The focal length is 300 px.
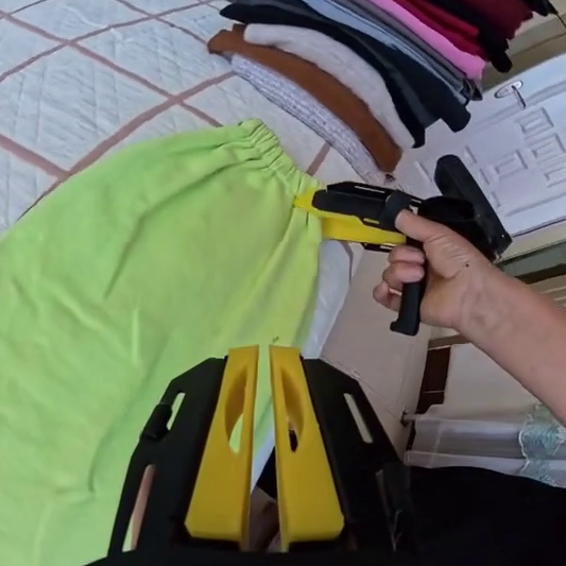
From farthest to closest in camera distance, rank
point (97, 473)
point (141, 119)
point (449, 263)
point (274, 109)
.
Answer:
point (274, 109)
point (141, 119)
point (449, 263)
point (97, 473)

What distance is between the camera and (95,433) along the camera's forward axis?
183mm

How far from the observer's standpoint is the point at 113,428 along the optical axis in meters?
0.192

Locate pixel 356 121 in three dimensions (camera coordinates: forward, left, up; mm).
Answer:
(484, -127, 281)

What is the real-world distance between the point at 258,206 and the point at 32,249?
23.2 cm

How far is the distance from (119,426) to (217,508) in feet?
0.629

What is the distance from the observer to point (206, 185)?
308 mm

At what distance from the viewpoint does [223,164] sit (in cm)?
32.7

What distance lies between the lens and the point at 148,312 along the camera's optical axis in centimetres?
23.8

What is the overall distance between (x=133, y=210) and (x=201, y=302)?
107 millimetres

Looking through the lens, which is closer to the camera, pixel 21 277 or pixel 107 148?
pixel 21 277

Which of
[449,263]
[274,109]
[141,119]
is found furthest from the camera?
[274,109]

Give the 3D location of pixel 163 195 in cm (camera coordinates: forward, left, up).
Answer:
(27.4, 11.3, 8.8)

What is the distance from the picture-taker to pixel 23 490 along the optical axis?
133 mm

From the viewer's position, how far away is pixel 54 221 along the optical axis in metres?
0.217

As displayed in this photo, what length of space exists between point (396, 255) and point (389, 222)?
3.1 centimetres

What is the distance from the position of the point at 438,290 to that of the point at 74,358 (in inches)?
12.16

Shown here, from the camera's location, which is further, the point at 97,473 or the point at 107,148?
the point at 107,148

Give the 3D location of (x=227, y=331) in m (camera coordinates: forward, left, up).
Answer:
(0.276, 0.052, -0.045)

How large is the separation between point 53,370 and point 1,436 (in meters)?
0.070

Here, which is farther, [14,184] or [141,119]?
[141,119]

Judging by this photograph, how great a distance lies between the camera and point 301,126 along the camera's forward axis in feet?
1.637

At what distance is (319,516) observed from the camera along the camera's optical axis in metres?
0.055
